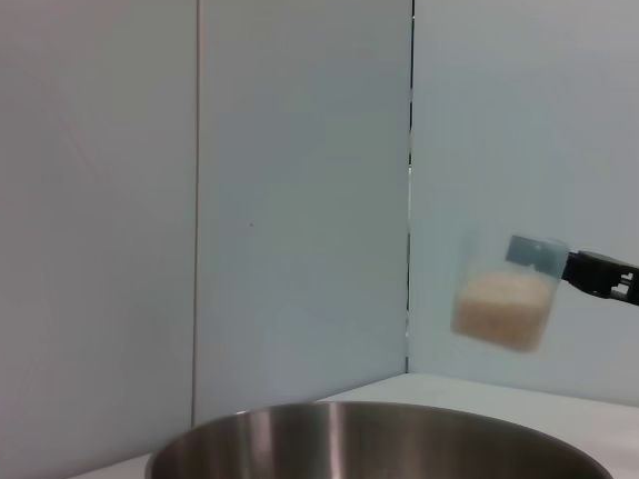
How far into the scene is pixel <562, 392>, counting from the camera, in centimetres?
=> The camera is 82.5 cm from pixel <562, 392>.
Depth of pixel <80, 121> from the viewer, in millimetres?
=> That's 539 mm.
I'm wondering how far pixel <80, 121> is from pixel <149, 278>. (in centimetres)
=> Roughly 14.7 cm in a straight line.
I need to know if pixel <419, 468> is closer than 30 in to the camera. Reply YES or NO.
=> YES
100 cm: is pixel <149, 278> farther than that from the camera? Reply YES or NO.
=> NO
